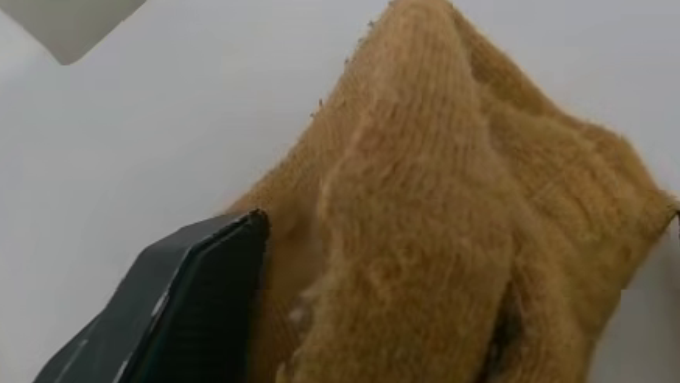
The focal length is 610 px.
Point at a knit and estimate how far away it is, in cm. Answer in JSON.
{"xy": [464, 228], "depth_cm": 7.1}
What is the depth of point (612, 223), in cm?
9.5
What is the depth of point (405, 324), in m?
0.066
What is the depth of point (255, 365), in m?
0.085
